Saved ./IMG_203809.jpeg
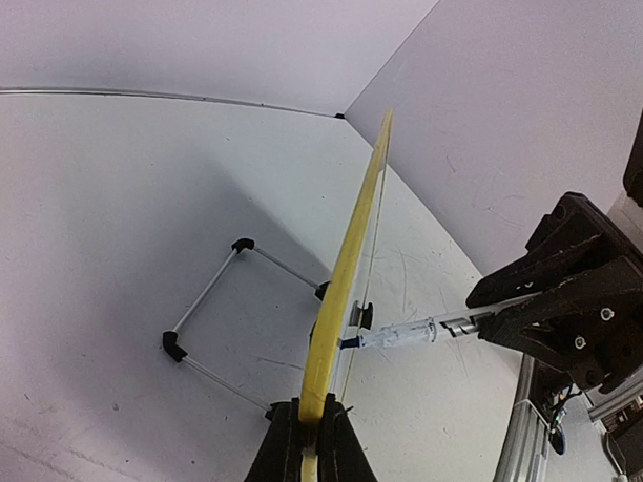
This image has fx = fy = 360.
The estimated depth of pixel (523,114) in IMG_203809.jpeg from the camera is 27.0 in.
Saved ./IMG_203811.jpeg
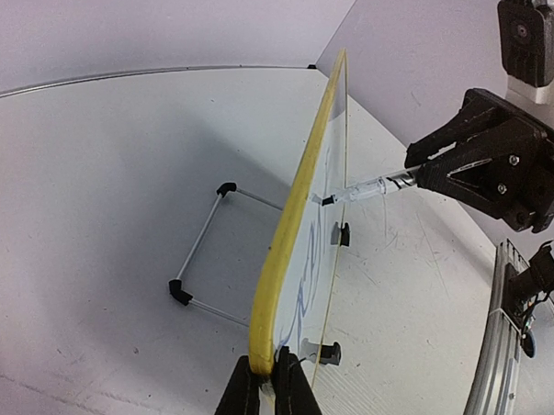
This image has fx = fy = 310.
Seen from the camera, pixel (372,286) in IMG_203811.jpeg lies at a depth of 15.4 in.
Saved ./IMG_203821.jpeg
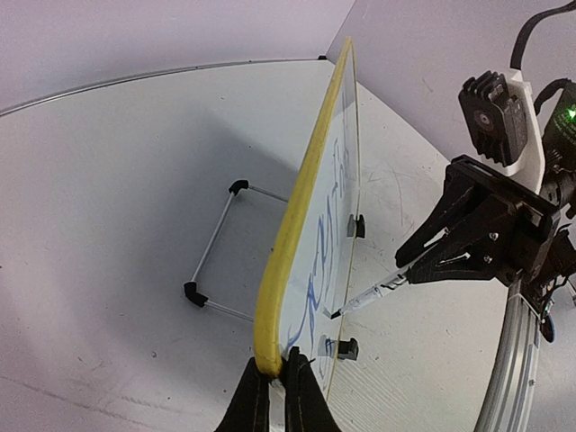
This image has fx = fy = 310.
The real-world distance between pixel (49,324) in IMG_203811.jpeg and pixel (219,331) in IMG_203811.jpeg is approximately 6.0 in.
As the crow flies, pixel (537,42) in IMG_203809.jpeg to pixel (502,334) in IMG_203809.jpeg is 31.8 in.
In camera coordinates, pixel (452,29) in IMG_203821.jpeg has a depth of 23.1 in.
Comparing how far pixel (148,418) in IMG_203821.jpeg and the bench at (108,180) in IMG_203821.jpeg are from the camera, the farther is the bench at (108,180) in IMG_203821.jpeg.
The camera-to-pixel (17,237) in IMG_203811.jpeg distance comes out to 8.7 in.
